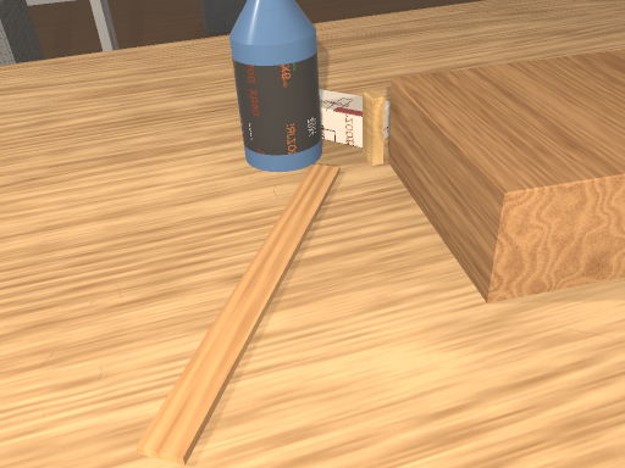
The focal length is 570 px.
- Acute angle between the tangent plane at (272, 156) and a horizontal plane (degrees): 89 deg
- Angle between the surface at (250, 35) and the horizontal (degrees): 56 deg
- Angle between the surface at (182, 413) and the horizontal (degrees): 0 deg
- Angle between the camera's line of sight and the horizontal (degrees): 35 deg
